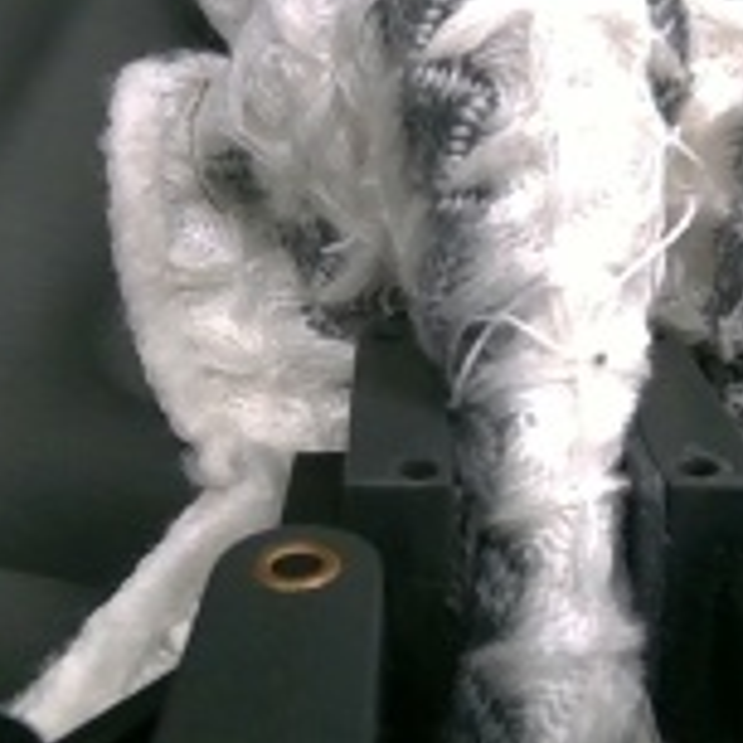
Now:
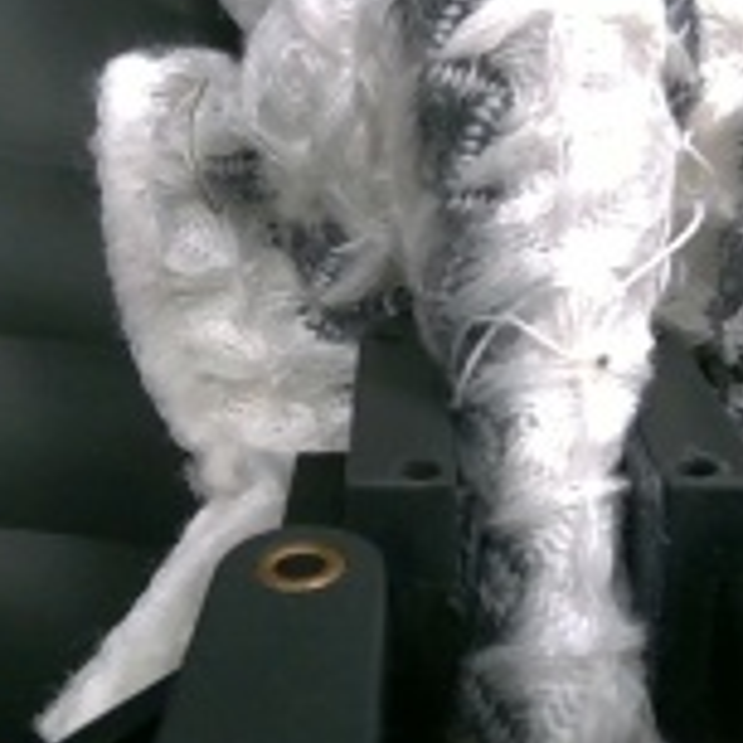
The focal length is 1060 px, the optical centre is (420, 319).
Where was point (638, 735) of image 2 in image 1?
moved
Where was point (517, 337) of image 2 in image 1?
moved
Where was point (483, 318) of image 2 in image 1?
moved
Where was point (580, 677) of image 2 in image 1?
moved
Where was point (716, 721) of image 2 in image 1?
on the gripper
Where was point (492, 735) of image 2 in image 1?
moved
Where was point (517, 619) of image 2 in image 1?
moved
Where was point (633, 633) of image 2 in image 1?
moved
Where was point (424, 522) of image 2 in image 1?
on the gripper
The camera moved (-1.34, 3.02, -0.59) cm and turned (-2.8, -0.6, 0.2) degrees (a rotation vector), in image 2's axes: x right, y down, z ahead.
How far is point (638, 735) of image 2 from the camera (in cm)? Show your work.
In image 1: it moved, so can't triangulate
Depth by eye ≈ 8.2 cm
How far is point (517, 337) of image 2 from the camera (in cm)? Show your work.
In image 1: it moved, so can't triangulate
Depth by eye ≈ 8.7 cm
